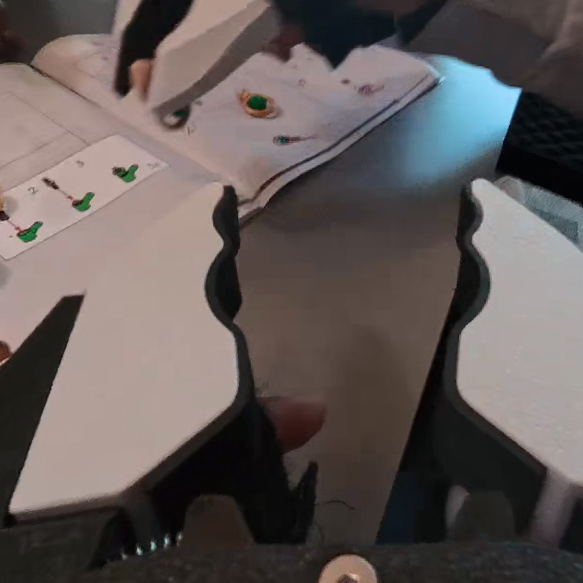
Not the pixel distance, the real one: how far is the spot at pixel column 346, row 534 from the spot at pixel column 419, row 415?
0.045 m
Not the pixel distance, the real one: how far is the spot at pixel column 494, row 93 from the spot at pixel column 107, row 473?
0.356 m
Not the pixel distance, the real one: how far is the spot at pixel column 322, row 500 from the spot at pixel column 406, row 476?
0.027 m
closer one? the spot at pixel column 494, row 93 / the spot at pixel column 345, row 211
the spot at pixel column 345, row 211
